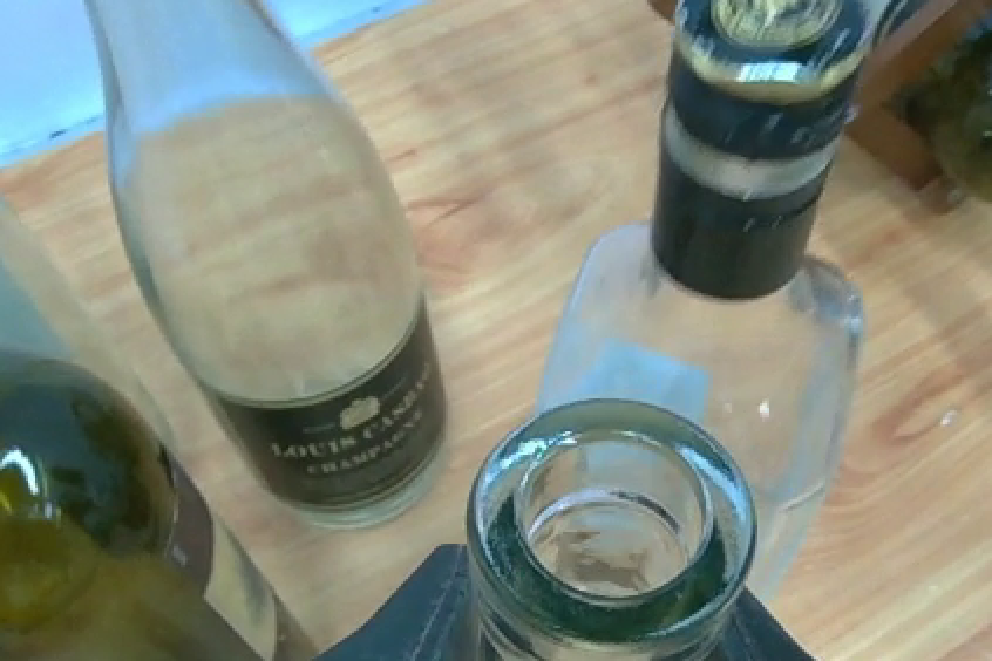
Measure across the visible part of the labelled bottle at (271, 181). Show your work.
Physical size ≈ 7.0 cm
Edge pixels: (125, 240), (369, 142)
Apparent size = √((369 - 125)² + (240 - 142)²) = 263 px
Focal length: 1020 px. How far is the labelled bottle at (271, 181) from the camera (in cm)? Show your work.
Distance from the camera = focal length × physical size / apparent size = 1020 × 7.0 / 263 = 27.1 cm
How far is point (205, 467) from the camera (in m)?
0.420
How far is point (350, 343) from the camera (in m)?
0.305
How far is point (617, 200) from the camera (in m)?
0.491
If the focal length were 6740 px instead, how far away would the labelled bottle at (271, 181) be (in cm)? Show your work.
Distance from the camera = focal length × physical size / apparent size = 6740 × 7.0 / 263 = 179.4 cm
